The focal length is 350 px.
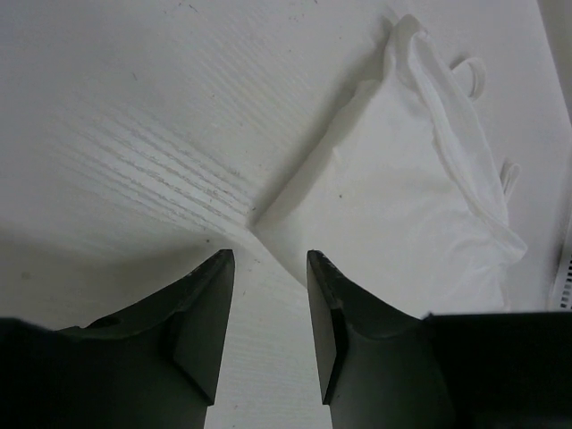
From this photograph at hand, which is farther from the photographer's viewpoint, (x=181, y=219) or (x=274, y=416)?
(x=274, y=416)

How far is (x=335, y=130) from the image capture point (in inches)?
7.95

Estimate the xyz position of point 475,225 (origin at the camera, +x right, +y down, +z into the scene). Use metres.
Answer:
(0.194, 0.006, 0.343)

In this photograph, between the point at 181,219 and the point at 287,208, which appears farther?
the point at 287,208

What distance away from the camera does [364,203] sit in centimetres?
22.6

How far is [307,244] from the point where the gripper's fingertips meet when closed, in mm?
52

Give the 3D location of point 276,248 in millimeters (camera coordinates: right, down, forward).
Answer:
(-1, 15, 183)

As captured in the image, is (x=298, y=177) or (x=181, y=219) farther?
(x=298, y=177)

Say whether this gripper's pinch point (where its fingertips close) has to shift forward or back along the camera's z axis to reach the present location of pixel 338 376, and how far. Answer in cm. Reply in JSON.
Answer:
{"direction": "back", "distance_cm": 6.8}

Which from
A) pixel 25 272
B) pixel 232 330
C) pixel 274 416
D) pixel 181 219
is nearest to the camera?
pixel 25 272

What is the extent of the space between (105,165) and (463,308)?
0.349 m

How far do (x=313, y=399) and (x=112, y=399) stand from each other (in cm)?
18.6

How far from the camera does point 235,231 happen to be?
0.543ft

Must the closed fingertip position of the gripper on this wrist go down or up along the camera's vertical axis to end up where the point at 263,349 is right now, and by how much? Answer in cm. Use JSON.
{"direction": "down", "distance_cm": 5.2}

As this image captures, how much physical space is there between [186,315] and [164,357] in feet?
0.051

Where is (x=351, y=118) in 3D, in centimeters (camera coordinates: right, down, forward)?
(4.4, -6.1, 21.0)

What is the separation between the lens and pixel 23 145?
111 millimetres

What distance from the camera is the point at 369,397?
6.1 cm

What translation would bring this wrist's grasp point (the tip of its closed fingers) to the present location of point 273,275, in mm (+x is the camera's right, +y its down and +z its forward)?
(1, 13, 34)

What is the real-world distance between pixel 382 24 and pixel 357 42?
0.029 m

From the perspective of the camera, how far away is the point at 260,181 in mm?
172

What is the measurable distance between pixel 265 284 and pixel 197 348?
0.087 metres

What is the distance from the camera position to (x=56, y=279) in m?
0.121

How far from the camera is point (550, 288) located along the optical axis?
0.563 m

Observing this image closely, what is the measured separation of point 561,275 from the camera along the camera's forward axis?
56.3cm

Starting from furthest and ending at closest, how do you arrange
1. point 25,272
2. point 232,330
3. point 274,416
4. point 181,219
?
1. point 274,416
2. point 232,330
3. point 181,219
4. point 25,272

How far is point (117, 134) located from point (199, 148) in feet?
0.110
